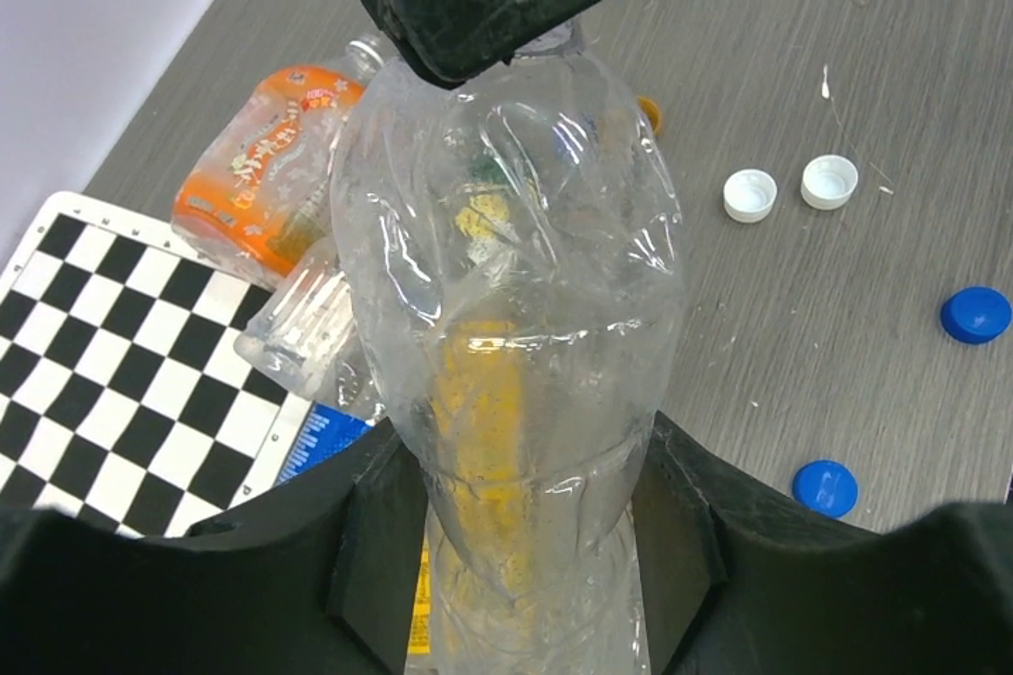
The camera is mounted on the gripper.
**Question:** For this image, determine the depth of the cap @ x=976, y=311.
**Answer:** 32.4 cm.

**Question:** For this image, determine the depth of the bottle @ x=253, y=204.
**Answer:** 39.0 cm.

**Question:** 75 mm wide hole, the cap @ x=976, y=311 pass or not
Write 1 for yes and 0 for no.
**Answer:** 1

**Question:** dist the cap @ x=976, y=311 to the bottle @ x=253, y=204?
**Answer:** 42.9 cm.

